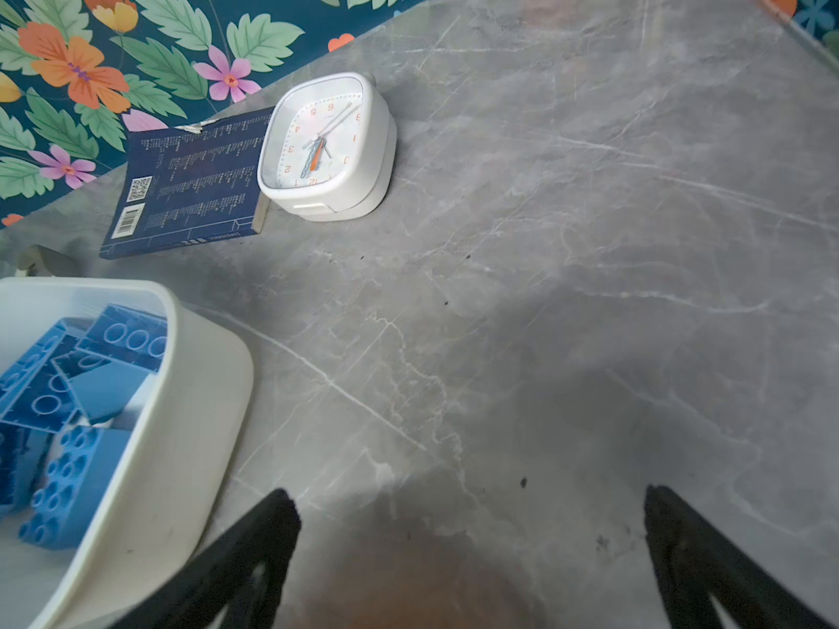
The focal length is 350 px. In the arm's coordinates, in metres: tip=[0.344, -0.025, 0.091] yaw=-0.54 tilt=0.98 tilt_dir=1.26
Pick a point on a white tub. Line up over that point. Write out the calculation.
White tub: pixel (148, 544)
Where the gripper would land: (518, 500)
Error right in the picture ≈ -0.170 m
Error up in the picture ≈ -0.017 m
Picture right, in the arm's axes = (cos(yaw), sin(yaw)) = (cos(-0.54), sin(-0.54)) = (0.858, -0.514)
Picture up, in the arm's axes = (-sin(yaw), cos(yaw)) = (0.514, 0.858)
Move = error right × picture right + error up × picture up = -0.170 × (0.858, -0.514) + (-0.017) × (0.514, 0.858) = (-0.155, 0.073) m
Goal = tip + move = (0.344, -0.025) + (-0.155, 0.073) = (0.189, 0.048) m
Length of the move = √((-0.155)² + 0.073²) = 0.171 m
Lined up to begin with (within 0.02 m)? 0.171 ≥ 0.02, so no
